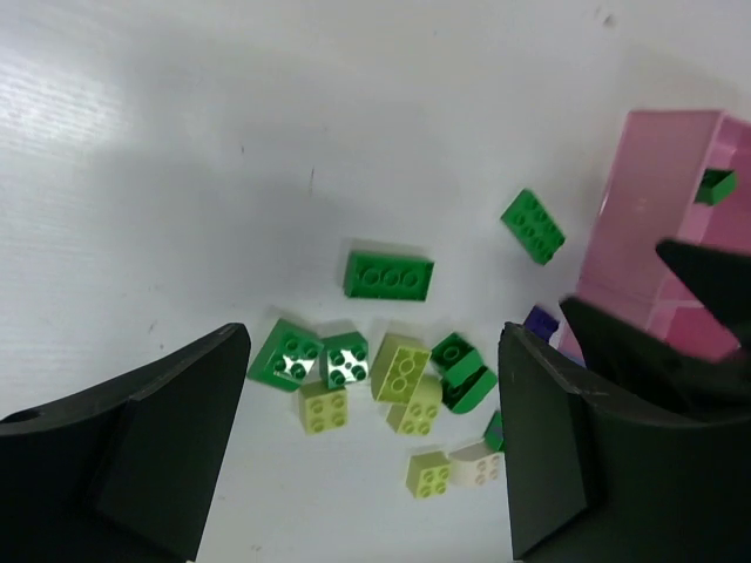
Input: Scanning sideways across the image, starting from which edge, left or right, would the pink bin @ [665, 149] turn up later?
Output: left
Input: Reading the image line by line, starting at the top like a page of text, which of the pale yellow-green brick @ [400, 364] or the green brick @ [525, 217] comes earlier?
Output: the green brick
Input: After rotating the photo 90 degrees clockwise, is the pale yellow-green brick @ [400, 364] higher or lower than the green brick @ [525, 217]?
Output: higher
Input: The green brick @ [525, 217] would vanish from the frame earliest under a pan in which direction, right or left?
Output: left
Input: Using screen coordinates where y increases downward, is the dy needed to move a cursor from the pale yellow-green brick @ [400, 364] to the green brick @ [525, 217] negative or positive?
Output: negative
